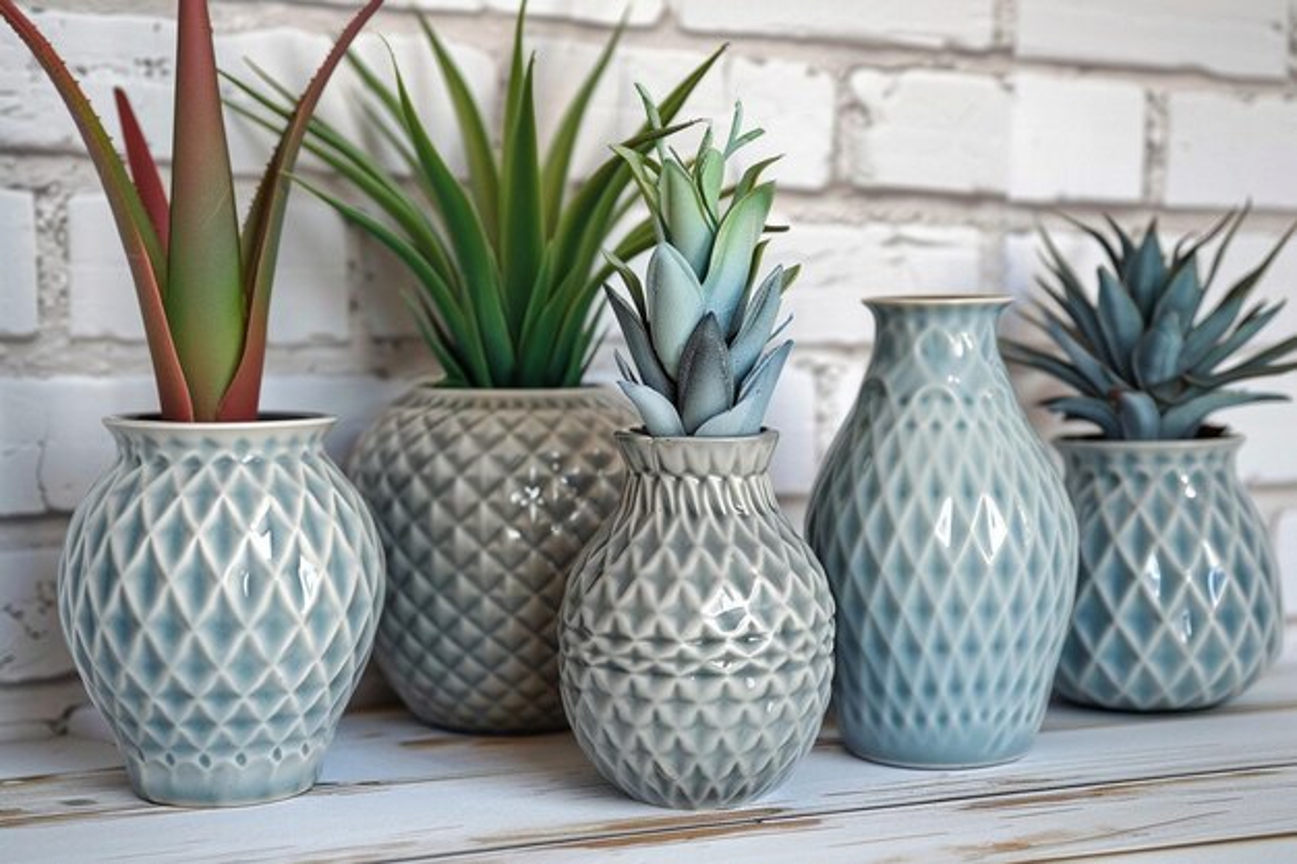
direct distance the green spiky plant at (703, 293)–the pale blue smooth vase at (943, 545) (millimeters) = 153
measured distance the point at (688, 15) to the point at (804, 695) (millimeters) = 377
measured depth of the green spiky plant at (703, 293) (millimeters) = 1012
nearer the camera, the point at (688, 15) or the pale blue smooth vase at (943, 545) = pale blue smooth vase at (943, 545)
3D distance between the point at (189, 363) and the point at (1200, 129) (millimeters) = 588
